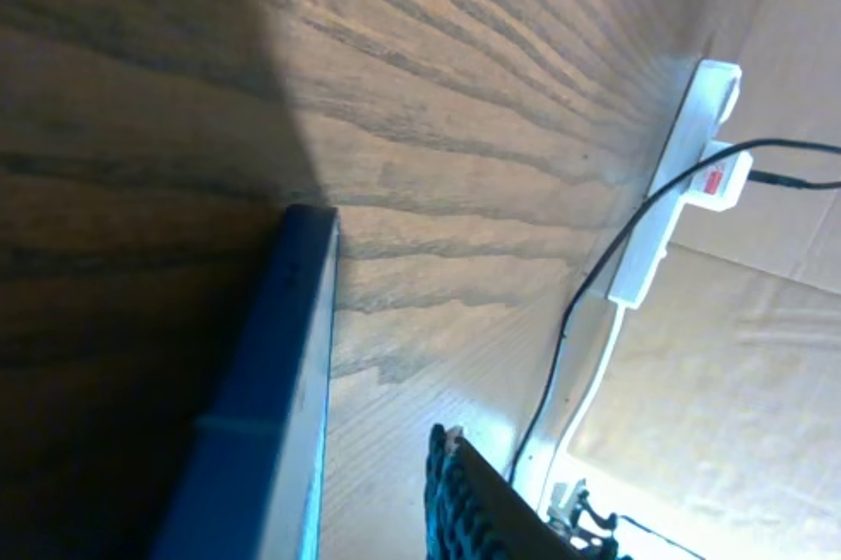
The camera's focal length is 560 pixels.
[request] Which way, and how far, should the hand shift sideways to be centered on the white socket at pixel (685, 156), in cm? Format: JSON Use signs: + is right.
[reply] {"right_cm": 26.4}
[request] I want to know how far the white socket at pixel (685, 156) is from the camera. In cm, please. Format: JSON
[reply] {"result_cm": 42.9}
